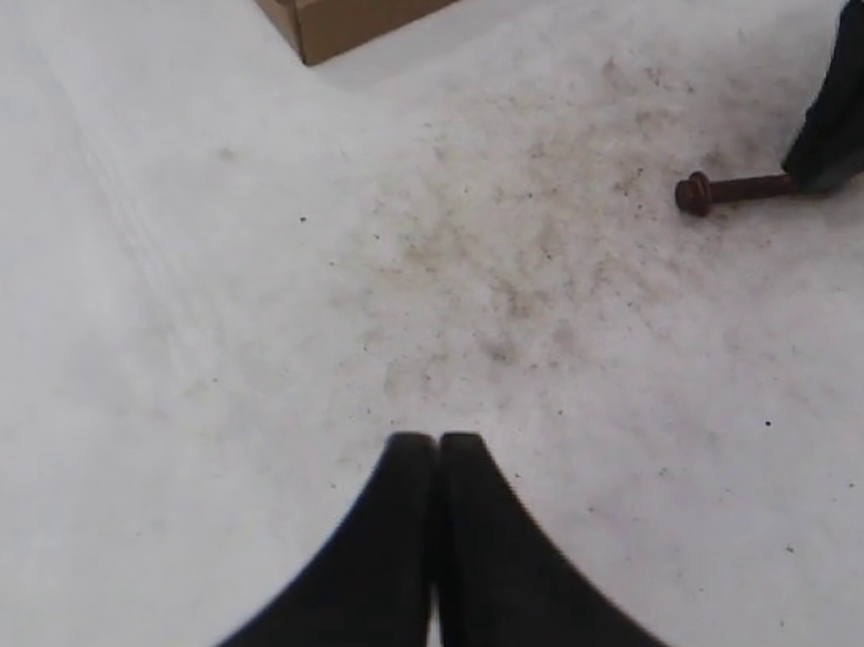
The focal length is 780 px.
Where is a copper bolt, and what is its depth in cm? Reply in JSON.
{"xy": [698, 192], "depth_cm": 34.4}
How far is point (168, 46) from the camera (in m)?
0.415
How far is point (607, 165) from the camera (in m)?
0.371
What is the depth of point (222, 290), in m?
0.339
